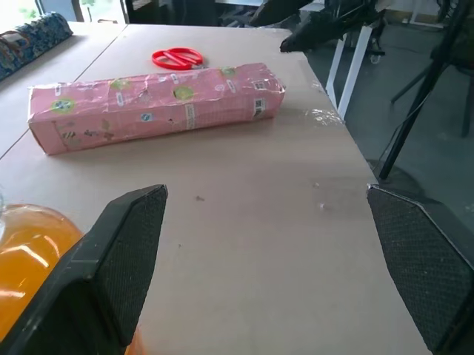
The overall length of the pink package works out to 10 inches.
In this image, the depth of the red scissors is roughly 19 inches.
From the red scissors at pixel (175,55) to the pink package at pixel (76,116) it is 10 inches.
